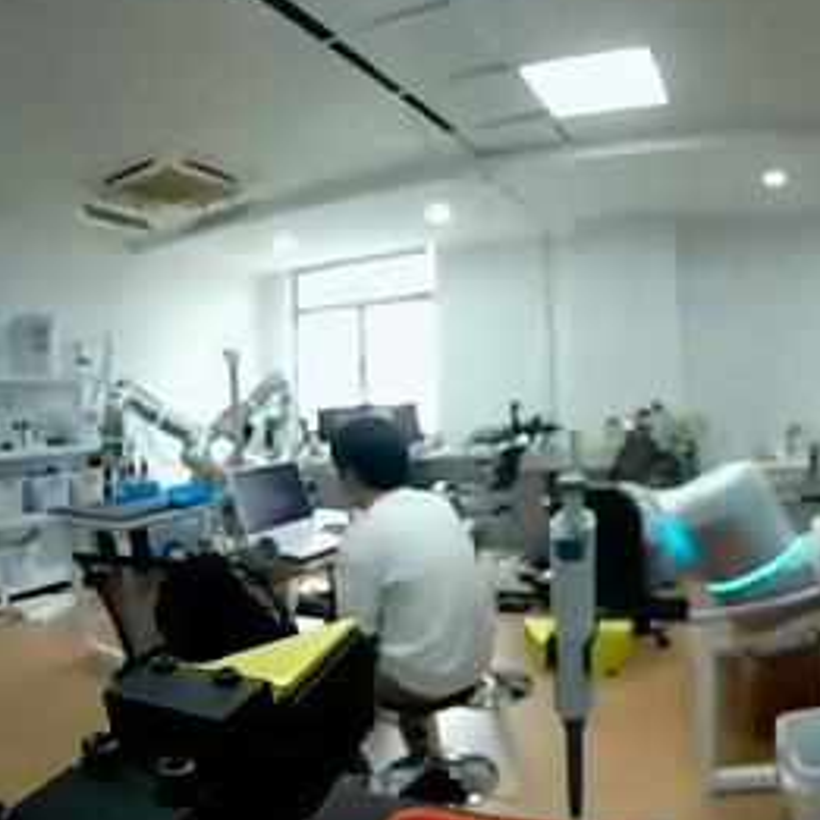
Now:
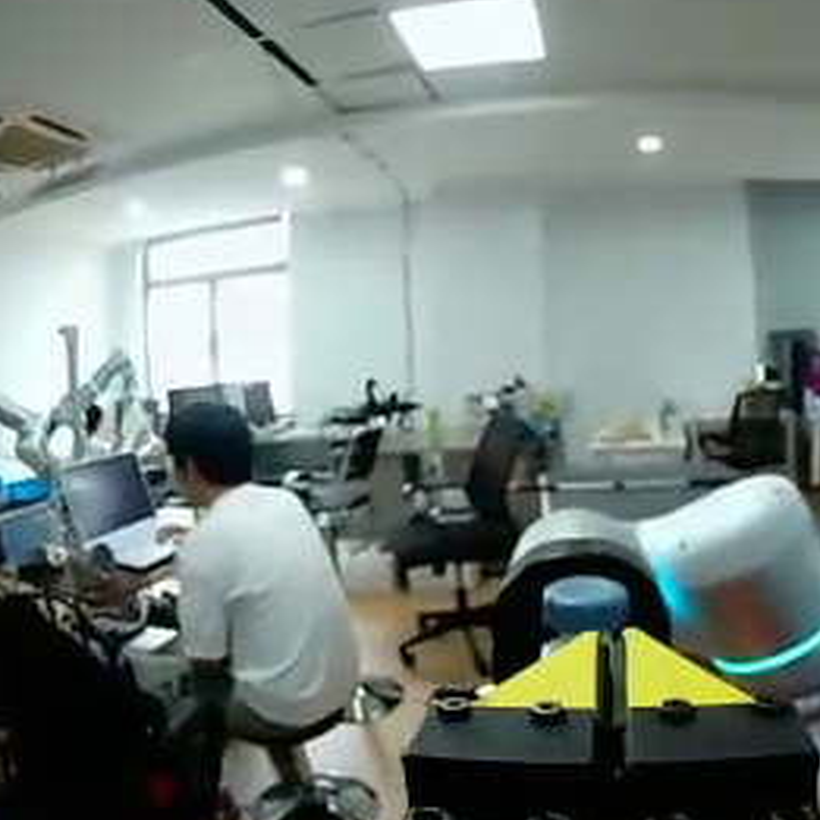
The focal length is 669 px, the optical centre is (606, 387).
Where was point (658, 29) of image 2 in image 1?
[769, 72]
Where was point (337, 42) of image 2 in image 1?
[473, 94]
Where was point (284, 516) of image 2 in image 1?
[433, 514]
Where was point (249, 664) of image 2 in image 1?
[396, 641]
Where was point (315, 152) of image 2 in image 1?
[457, 191]
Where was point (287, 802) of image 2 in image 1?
[415, 770]
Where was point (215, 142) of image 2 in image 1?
[361, 183]
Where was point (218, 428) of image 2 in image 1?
[374, 440]
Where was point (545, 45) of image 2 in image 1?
[666, 91]
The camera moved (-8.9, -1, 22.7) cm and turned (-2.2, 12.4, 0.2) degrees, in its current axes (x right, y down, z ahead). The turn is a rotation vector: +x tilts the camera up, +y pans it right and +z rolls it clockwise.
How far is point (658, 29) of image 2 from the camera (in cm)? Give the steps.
In image 1: (769, 72)
Lens distortion: too large to triangulate
Depth by eye ~ 268.6 cm
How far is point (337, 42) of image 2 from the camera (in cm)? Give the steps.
In image 1: (473, 94)
Lens distortion: too large to triangulate
Depth by eye ~ 246.8 cm
